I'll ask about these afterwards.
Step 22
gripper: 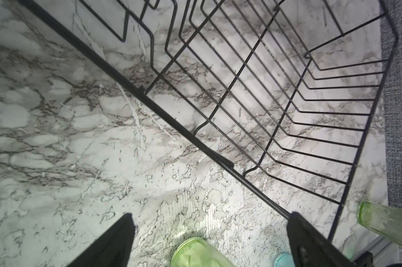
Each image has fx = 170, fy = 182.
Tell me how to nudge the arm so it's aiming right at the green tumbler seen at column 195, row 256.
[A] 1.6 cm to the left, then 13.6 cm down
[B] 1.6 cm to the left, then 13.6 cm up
[A]

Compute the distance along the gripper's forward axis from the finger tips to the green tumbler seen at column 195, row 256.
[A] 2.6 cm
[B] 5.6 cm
[B]

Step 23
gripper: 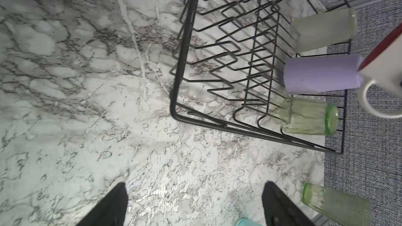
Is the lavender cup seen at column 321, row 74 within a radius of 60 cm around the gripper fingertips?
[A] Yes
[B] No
[A]

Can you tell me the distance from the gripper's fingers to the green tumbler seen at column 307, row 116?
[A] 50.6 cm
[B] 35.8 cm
[B]

